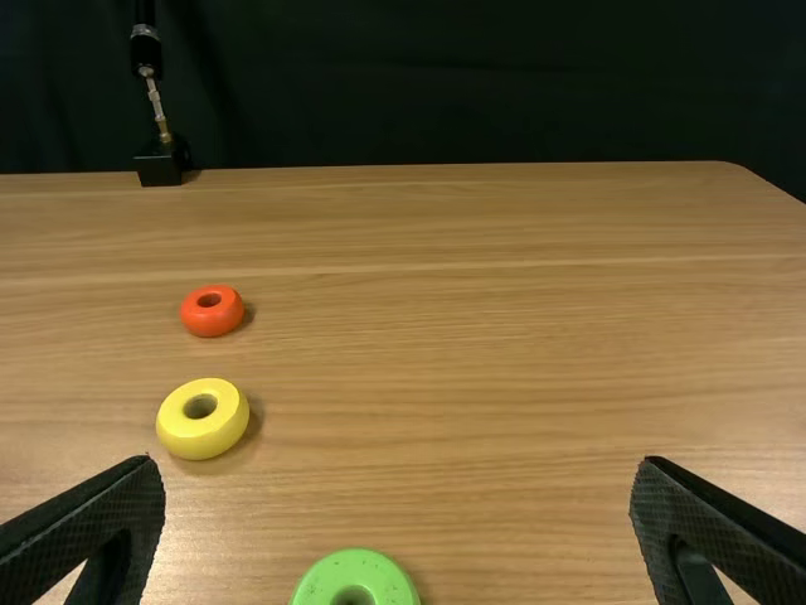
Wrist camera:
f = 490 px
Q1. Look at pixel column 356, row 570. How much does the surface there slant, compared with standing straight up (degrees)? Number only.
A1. 87

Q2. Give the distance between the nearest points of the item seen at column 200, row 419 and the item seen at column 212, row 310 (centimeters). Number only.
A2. 6.1

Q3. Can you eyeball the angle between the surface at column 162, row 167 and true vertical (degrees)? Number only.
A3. 15

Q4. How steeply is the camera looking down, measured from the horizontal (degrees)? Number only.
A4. 37

